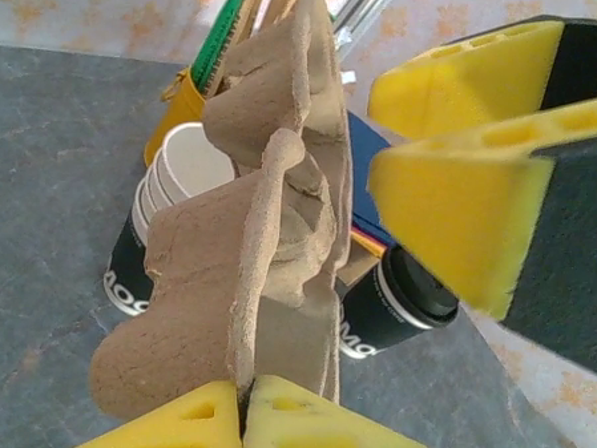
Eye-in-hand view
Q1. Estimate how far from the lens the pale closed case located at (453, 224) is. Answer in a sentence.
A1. I can't spot any pale closed case.

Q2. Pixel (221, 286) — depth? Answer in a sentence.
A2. That's 12.6 cm.

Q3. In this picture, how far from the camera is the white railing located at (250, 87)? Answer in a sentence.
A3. I don't see a white railing.

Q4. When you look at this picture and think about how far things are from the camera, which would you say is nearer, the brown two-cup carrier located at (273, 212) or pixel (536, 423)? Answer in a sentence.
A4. The brown two-cup carrier located at (273, 212) is closer.

